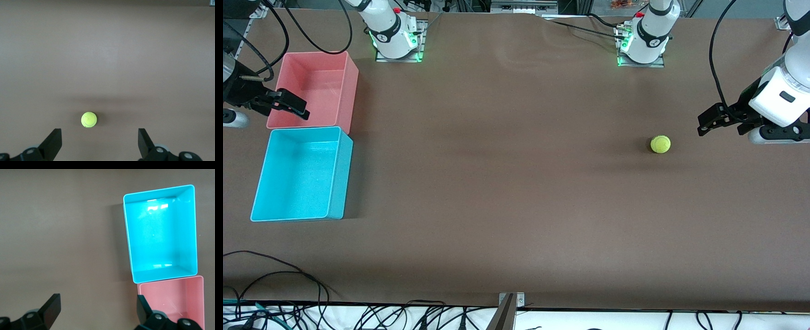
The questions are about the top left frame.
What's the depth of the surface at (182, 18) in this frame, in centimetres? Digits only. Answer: 55.2
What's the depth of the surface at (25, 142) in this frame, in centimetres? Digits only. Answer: 59.4
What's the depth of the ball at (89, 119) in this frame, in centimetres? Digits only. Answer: 53.1
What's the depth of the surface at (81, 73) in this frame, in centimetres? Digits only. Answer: 57.0
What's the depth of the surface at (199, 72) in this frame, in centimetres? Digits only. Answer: 57.2
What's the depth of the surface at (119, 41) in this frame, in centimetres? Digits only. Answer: 55.9
